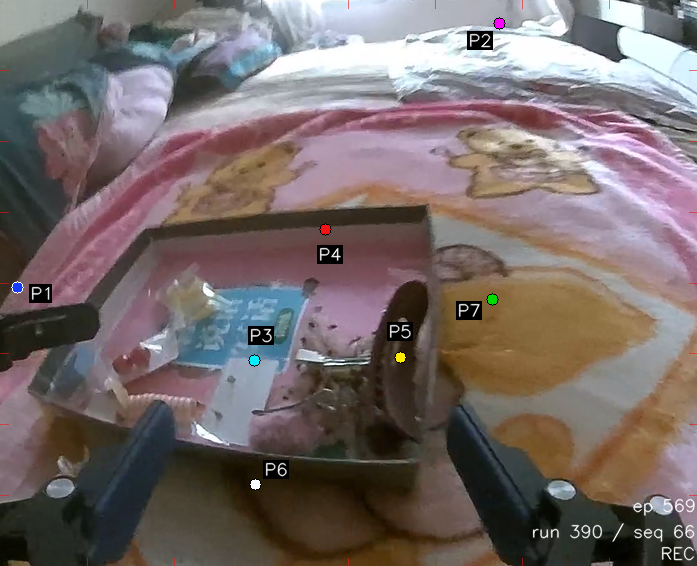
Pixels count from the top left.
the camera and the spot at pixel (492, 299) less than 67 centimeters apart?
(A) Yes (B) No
A
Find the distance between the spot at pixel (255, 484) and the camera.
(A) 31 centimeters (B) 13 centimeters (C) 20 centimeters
C
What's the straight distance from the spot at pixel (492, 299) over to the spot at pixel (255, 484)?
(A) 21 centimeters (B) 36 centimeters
A
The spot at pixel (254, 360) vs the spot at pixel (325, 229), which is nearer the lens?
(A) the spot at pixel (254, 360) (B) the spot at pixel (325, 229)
A
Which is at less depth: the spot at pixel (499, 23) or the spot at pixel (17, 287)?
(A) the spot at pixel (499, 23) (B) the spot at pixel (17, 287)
B
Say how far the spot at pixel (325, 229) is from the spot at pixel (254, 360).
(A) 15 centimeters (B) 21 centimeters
A
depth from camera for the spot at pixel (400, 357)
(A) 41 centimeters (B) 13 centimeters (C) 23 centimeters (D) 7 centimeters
C
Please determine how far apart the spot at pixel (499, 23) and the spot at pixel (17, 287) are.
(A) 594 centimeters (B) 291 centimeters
B
